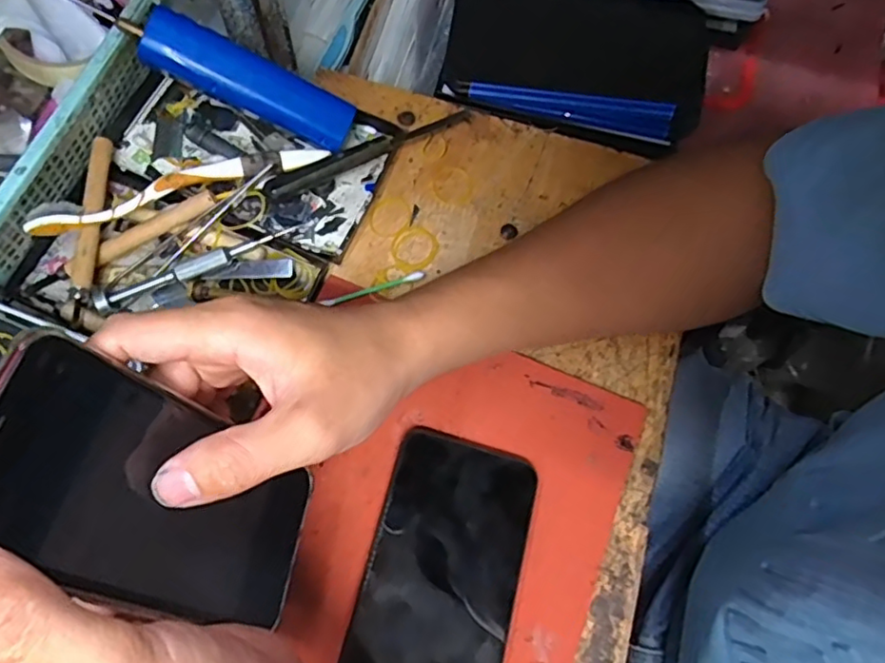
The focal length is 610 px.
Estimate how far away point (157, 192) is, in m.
0.371
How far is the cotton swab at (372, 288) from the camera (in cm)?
37.5
